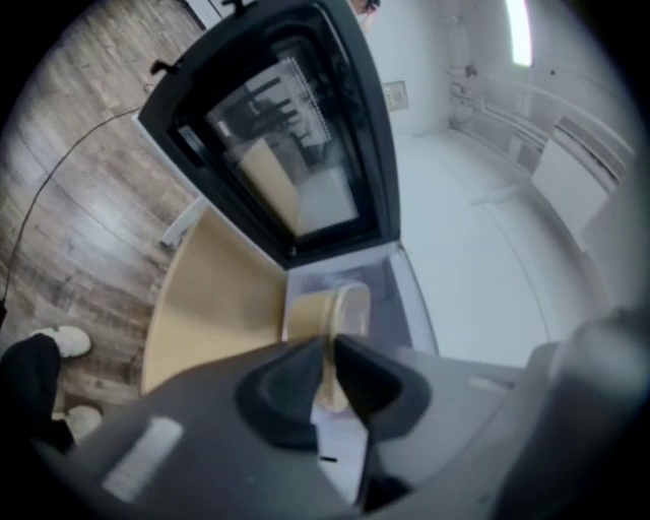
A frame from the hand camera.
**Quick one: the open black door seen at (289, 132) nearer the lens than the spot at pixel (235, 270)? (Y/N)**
Y

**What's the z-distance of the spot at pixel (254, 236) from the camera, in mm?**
approximately 226 mm

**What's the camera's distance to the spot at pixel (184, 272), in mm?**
approximately 133 mm

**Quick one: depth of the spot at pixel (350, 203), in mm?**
approximately 208 mm

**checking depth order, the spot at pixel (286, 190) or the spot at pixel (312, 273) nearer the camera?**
the spot at pixel (286, 190)

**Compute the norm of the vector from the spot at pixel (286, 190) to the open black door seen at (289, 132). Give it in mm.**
approximately 72 mm

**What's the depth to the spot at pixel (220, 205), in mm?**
approximately 173 mm

